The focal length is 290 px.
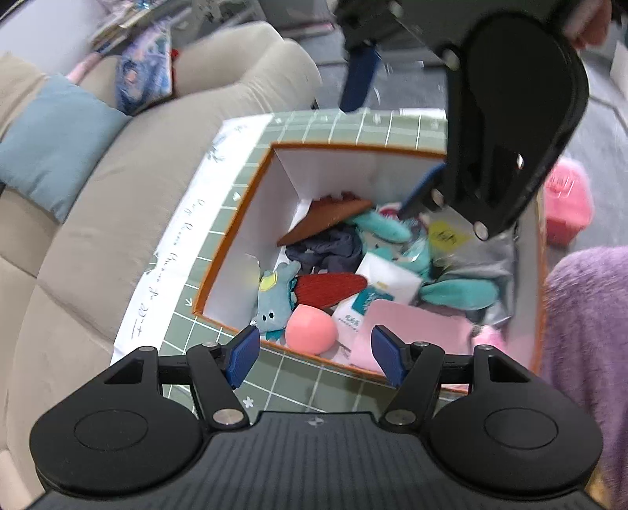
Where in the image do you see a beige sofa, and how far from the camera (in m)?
(118, 204), 0.568 m

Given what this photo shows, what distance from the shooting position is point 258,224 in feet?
1.08

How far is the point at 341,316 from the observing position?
0.30m

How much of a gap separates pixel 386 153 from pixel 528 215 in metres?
0.16

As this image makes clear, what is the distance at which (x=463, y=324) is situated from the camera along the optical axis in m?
0.25

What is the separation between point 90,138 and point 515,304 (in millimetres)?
1137

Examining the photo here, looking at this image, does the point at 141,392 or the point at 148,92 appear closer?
the point at 141,392

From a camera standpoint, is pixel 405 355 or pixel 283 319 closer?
pixel 405 355

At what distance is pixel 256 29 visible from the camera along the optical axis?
2.365ft

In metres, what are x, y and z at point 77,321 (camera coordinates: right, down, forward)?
(-0.534, 0.135, 0.487)

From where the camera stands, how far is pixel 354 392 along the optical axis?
0.29m

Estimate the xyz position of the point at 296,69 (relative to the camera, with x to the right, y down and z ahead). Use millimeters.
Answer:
(-62, -624, 804)

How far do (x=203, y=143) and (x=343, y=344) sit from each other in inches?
21.04

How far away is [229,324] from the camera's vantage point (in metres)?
0.30

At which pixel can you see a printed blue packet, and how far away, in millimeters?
(145, 79), 717 millimeters

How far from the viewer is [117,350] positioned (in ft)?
1.36

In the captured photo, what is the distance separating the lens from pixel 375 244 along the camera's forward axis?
1.048 feet

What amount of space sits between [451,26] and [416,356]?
0.12 meters

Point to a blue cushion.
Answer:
(50, 145)
